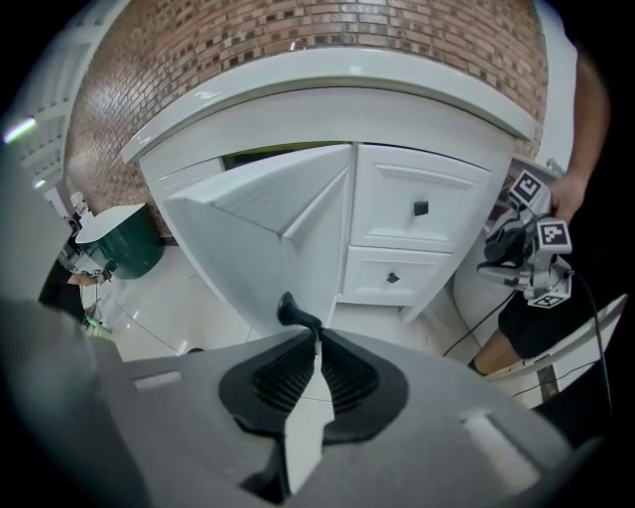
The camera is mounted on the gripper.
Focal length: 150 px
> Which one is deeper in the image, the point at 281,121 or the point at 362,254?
point at 362,254
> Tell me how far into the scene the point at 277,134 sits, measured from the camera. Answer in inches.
8.5
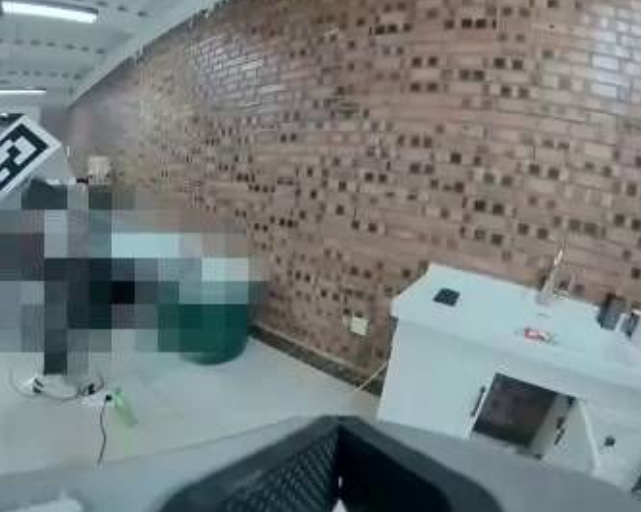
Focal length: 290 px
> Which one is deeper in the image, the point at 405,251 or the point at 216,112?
point at 216,112
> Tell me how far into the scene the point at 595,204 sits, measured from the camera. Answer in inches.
33.4
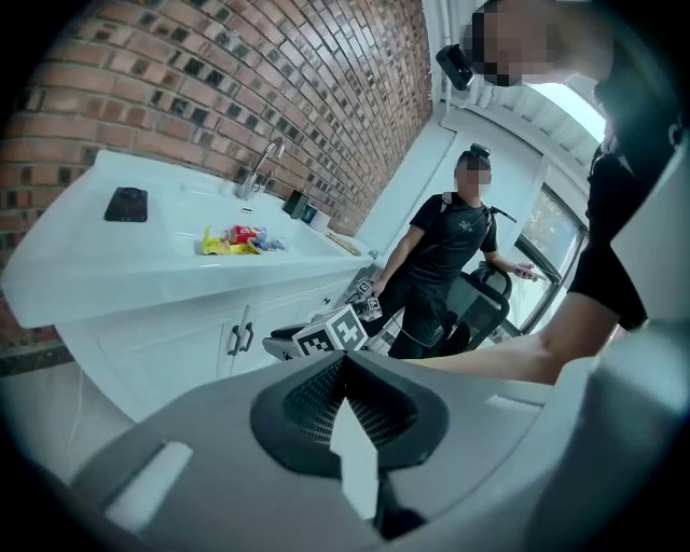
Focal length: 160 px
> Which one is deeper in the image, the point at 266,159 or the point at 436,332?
point at 436,332
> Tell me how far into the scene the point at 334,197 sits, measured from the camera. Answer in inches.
43.0
